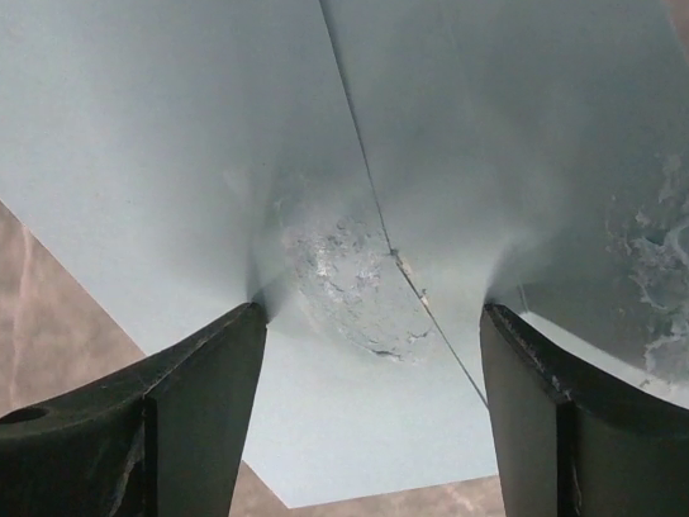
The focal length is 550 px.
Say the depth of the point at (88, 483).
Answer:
6.7 cm
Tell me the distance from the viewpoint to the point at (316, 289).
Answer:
14.5 cm
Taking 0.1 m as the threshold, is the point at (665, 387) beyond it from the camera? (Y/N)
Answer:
Y
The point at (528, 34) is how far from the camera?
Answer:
9.9 cm
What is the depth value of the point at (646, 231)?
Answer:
12.0 cm
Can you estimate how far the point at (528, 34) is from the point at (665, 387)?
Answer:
10.6 cm
